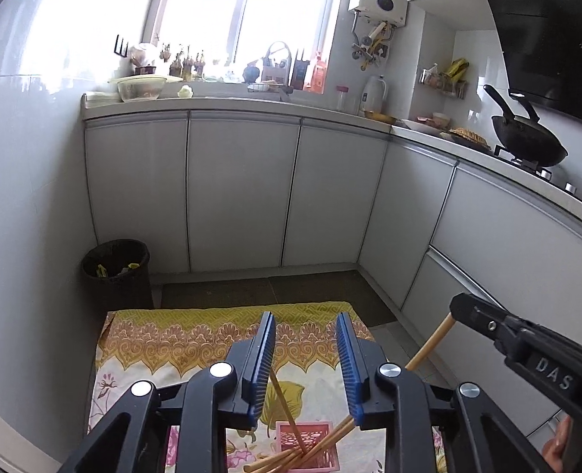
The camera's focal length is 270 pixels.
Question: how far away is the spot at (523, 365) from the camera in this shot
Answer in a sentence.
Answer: It's roughly 6.9cm from the lens.

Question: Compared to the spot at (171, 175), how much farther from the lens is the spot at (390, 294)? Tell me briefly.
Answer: Something like 21.6cm.

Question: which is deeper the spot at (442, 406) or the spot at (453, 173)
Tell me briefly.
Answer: Probably the spot at (453, 173).

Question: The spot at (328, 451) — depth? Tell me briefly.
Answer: 26.2cm, roughly.

